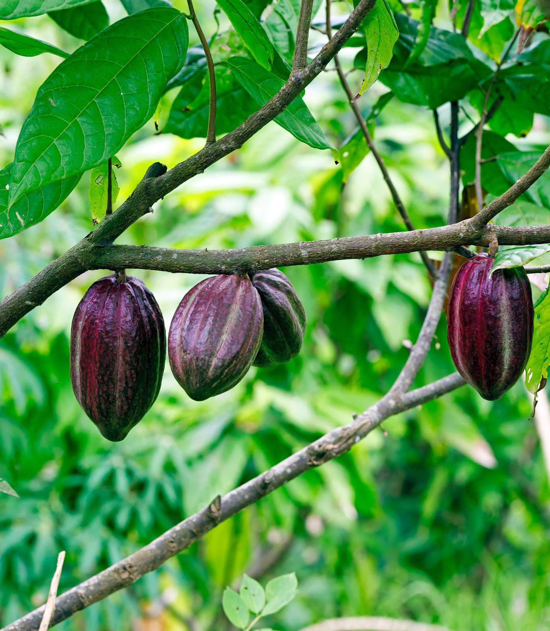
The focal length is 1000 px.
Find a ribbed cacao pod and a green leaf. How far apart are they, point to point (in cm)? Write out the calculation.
Ribbed cacao pod: at (117, 354), depth: about 98.9 cm
Green leaf: at (98, 99), depth: about 95.9 cm
Difference in the image plane: about 24.6 cm
Depth difference = 98.9 - 95.9 = 3.0 cm
Distance = sqrt(difference in the image plane^2 + depth difference^2) = sqrt(24.6^2 + 3.0^2) = 24.8 cm
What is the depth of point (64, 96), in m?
0.941
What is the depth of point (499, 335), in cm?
97.7
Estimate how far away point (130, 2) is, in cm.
122.7
